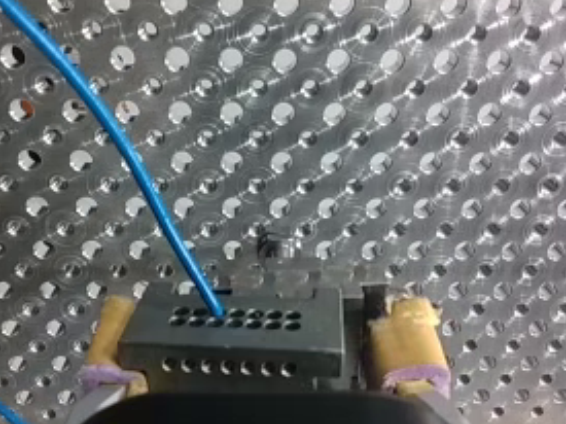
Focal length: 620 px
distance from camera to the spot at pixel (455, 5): 0.231 m
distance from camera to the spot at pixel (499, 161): 0.258 m
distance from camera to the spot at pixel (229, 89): 0.238 m
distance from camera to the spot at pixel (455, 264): 0.277 m
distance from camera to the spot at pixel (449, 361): 0.300 m
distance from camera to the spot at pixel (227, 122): 0.243 m
